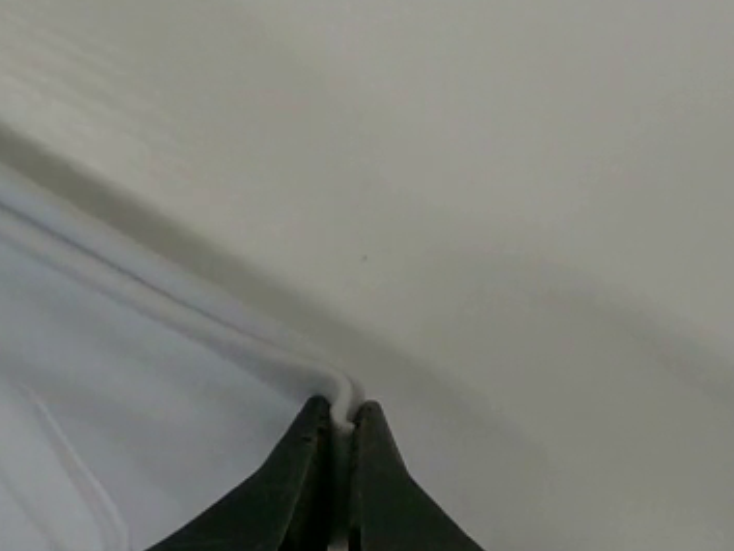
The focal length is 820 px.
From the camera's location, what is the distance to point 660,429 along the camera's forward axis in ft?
0.86

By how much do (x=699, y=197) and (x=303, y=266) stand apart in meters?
0.13

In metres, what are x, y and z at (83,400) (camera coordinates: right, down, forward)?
(-0.078, 0.035, 0.224)

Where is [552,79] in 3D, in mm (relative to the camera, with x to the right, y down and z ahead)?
(58, -61, 257)

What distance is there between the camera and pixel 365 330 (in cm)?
24.4

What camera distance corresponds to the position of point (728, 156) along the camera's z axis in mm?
268

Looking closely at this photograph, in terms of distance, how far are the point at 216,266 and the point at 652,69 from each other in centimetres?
15.2

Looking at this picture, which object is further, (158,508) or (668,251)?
(668,251)

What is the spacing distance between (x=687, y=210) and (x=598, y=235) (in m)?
0.03

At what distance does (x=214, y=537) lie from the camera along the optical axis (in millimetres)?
84

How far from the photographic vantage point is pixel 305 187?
0.24m

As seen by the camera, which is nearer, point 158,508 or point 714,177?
point 158,508

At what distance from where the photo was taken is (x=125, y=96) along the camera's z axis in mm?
233

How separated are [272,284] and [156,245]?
0.114 feet

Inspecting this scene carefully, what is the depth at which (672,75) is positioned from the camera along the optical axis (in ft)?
0.87

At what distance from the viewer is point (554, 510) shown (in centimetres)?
25.4

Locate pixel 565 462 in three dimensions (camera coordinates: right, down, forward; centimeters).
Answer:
(6.3, 6.0, 25.5)

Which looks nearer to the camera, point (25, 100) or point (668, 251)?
point (25, 100)

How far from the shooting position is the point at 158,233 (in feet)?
0.76

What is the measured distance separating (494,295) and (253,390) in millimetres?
79
